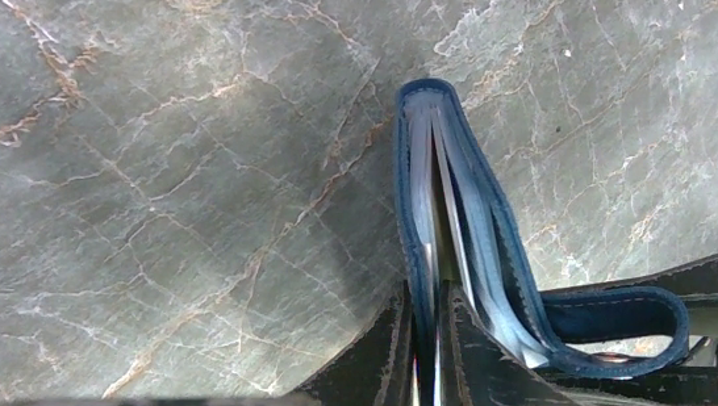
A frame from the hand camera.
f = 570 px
i need the depth for the spot at pixel x=272, y=246
[mm] No need to be exact.
171 mm
Which has the lower depth value, the spot at pixel x=267, y=100 or the spot at pixel x=592, y=358?
the spot at pixel x=592, y=358
Camera distance of the spot at pixel x=44, y=209 (mm)? No need to be exact.
140 mm
The spot at pixel x=67, y=212 farther than the spot at pixel x=367, y=381 by (mm)? No need to be exact.
59 mm
how far is the spot at pixel x=67, y=212 from the spot at pixel x=267, y=100 in real life
[mm] No need to be exact.
55 mm
Distance of the spot at pixel x=95, y=181 from the lens (mm)? No need to be exact.
144 mm
